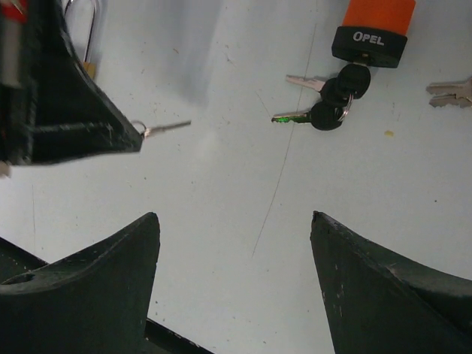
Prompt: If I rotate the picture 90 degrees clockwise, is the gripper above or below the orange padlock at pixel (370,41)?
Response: Above

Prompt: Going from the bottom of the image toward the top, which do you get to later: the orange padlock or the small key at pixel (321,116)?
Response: The orange padlock

